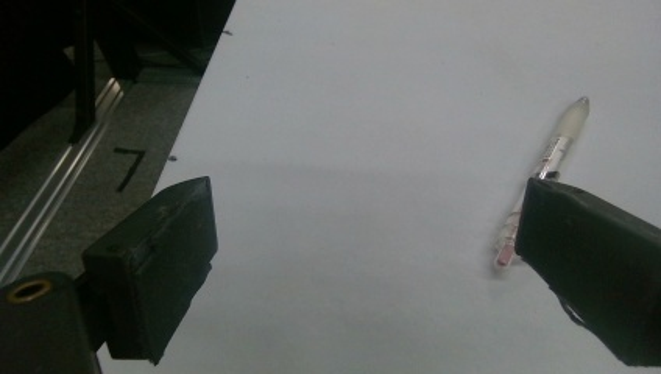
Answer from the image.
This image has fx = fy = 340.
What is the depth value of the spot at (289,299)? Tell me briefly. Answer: The spot at (289,299) lies at roughly 0.129 m from the camera.
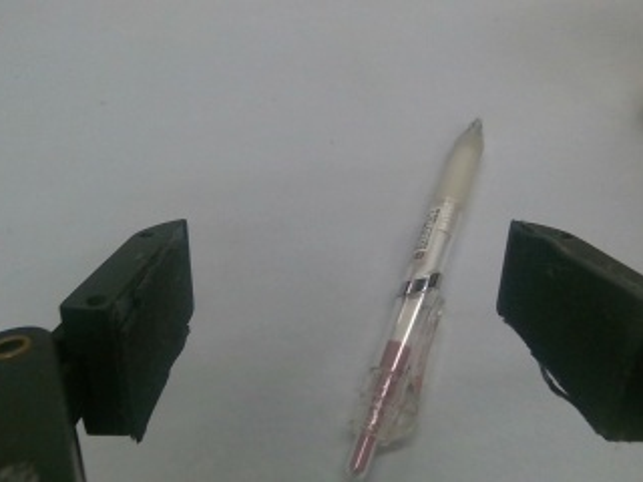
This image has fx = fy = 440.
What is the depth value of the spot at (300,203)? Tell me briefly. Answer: The spot at (300,203) lies at roughly 0.168 m from the camera.
